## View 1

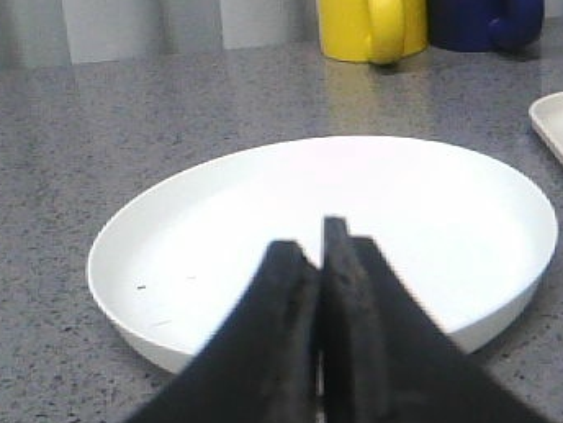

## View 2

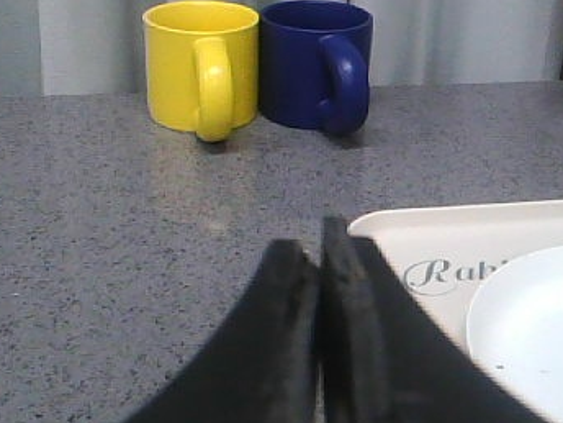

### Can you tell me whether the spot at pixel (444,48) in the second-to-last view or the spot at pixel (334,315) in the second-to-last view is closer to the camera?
spot at pixel (334,315) in the second-to-last view

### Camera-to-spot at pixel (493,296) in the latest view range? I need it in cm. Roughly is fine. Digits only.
41

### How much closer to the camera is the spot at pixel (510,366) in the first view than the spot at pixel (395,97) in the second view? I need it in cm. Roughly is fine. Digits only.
42

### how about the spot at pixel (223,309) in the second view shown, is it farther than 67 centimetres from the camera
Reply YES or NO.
NO

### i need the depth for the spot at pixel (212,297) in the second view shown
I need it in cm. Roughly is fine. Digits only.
43

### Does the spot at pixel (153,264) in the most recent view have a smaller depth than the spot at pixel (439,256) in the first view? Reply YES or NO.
NO

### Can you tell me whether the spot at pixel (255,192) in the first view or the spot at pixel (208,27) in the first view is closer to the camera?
spot at pixel (255,192) in the first view

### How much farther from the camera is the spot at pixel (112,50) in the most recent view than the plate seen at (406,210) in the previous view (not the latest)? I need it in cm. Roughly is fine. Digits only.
30

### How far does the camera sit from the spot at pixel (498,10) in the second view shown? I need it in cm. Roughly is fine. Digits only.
69

